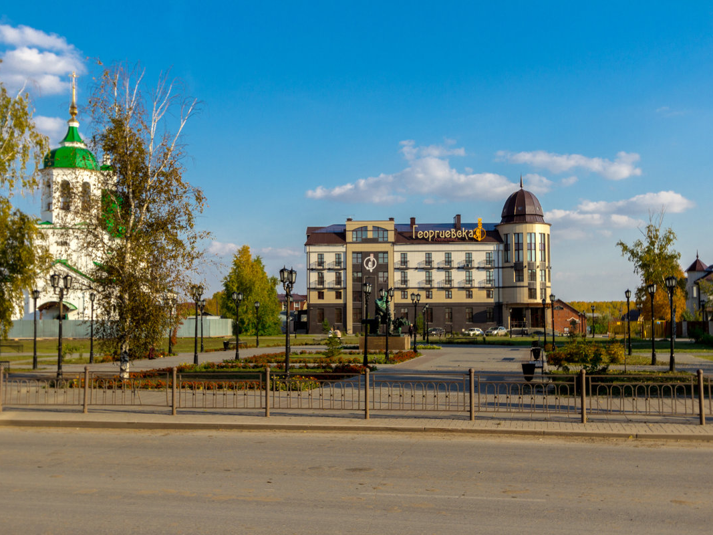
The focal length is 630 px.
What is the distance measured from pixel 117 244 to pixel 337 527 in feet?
58.9

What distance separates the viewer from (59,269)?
105ft

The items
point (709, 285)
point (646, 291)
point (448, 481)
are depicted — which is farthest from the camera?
point (709, 285)

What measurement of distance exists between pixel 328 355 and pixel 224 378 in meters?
13.4

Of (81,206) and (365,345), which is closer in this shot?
(81,206)

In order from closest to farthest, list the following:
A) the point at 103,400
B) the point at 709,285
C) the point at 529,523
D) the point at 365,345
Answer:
the point at 529,523, the point at 103,400, the point at 365,345, the point at 709,285

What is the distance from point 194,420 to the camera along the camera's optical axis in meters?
14.0

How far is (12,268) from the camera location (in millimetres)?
27905

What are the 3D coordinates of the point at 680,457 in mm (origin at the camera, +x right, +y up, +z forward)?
(5372, -3152, 10324)

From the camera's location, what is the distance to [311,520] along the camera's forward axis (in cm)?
671

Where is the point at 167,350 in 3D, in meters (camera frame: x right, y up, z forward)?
(-13.82, -6.04, 45.83)

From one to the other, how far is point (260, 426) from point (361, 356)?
2490 cm

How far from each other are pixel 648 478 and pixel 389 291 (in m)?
30.0

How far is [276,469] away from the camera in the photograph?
9.42 m

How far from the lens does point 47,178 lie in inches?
1149

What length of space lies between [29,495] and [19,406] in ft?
32.6

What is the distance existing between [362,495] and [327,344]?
2690cm

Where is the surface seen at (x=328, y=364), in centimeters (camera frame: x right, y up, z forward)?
(-132, -459, 2953)

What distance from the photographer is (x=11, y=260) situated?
91.8 feet

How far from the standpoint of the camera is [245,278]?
7949 centimetres

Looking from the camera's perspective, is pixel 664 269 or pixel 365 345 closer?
pixel 365 345

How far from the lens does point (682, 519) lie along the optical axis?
6.78 m

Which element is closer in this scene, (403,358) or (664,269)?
(403,358)
